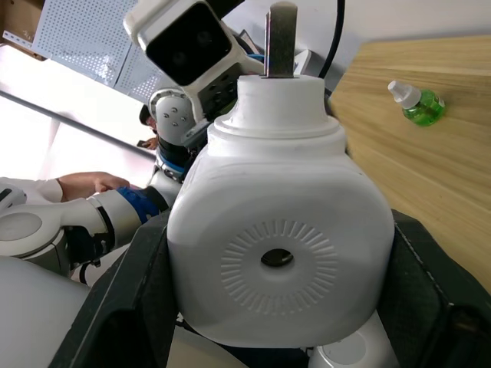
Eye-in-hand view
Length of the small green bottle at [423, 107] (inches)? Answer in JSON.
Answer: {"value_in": 3.2}
